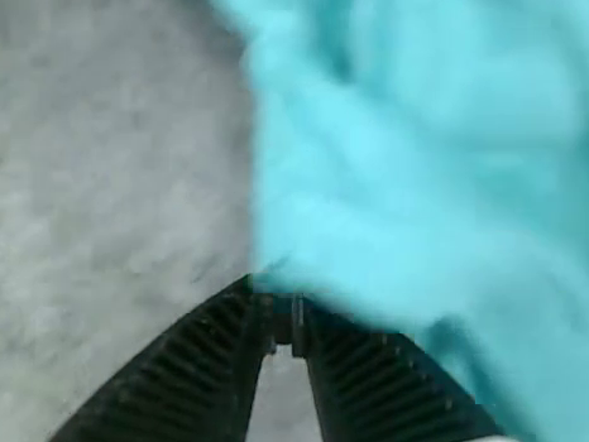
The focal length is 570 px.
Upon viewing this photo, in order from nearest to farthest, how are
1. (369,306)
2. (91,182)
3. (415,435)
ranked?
(415,435), (369,306), (91,182)

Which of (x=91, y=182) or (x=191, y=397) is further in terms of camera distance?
(x=91, y=182)

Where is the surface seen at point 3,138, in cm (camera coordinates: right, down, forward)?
(-6.7, -1.9, 13.6)

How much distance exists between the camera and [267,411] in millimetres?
174

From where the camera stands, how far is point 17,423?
6.67 inches

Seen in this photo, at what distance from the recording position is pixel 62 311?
15.6cm

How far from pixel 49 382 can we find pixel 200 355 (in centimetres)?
8.4

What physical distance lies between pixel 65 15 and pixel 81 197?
4.2 centimetres

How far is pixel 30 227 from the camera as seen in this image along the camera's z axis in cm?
14.6

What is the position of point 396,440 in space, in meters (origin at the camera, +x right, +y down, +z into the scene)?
(0.015, 0.032, 0.084)

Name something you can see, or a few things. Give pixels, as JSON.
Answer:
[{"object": "teal shirt", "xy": [498, 137]}]

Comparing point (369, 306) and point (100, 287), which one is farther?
point (100, 287)

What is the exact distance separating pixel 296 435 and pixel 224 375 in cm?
9.1

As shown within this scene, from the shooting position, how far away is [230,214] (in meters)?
0.148

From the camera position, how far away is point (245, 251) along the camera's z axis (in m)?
0.152

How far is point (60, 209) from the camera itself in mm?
144

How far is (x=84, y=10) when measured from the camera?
126 millimetres

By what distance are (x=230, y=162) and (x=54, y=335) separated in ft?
0.222
